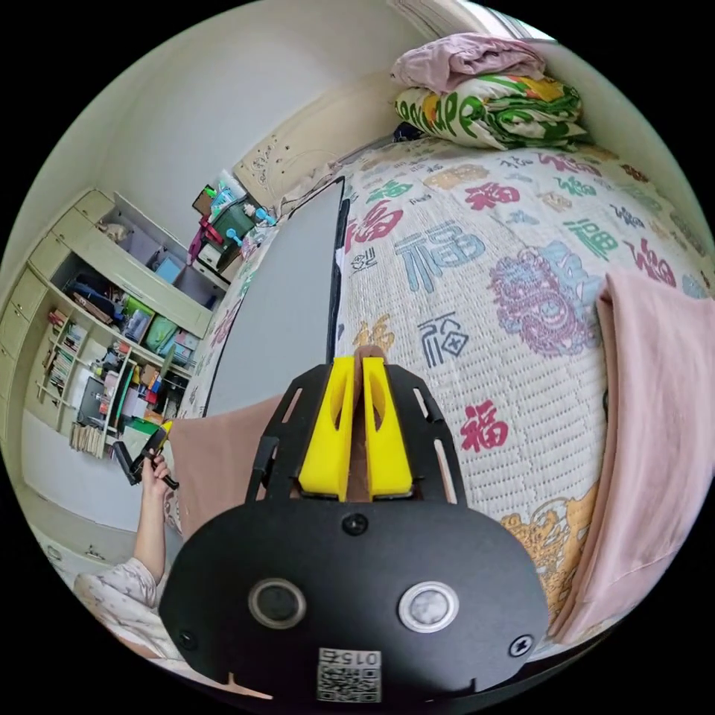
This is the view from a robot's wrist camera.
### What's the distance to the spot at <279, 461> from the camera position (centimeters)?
The spot at <279, 461> sits about 7cm away.

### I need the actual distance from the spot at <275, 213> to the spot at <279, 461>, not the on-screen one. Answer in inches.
About 73in, straight-line.

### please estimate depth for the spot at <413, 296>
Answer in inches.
Around 12in.

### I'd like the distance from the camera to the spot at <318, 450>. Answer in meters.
Its depth is about 0.07m.

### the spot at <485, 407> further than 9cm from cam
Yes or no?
Yes.

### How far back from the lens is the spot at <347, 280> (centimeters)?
Maybe 41cm.

